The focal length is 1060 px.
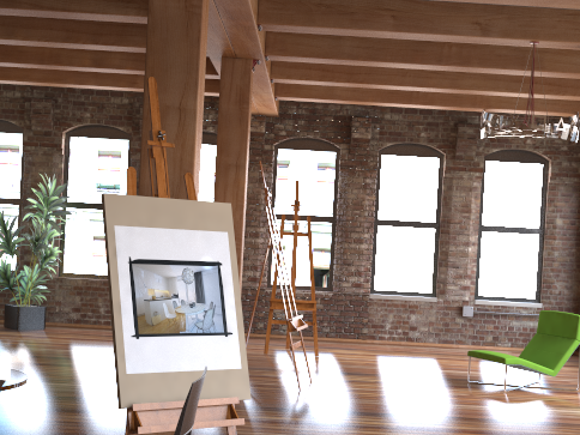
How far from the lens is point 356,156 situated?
14.9 metres

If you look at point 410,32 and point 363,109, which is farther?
point 363,109

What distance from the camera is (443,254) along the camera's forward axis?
14.9 metres

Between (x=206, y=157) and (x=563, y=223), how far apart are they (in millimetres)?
5132

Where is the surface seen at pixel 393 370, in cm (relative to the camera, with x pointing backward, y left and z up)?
(-1172, -115, -171)

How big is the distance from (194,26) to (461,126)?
9439 millimetres

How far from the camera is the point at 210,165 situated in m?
15.1

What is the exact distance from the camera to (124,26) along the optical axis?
10140 millimetres

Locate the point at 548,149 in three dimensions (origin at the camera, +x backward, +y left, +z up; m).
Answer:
(-14.84, -3.63, 0.96)

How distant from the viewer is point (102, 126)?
15.1m

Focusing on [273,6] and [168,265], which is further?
[273,6]

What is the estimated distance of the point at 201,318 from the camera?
4.91m

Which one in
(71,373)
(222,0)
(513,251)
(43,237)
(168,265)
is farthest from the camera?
(513,251)

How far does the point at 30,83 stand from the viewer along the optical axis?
43.3 ft

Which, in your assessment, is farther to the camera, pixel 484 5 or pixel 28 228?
pixel 28 228

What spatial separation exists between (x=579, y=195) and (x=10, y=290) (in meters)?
8.10

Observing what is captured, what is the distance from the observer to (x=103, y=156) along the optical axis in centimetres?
1516

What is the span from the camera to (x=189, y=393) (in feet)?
10.0

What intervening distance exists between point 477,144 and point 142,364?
1085 cm

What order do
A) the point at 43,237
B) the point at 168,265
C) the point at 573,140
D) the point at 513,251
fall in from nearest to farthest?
the point at 168,265 < the point at 573,140 < the point at 43,237 < the point at 513,251

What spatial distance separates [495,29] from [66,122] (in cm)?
795

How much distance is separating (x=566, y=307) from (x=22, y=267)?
7676 mm

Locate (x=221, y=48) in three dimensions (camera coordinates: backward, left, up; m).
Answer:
(-9.67, 0.62, 1.52)
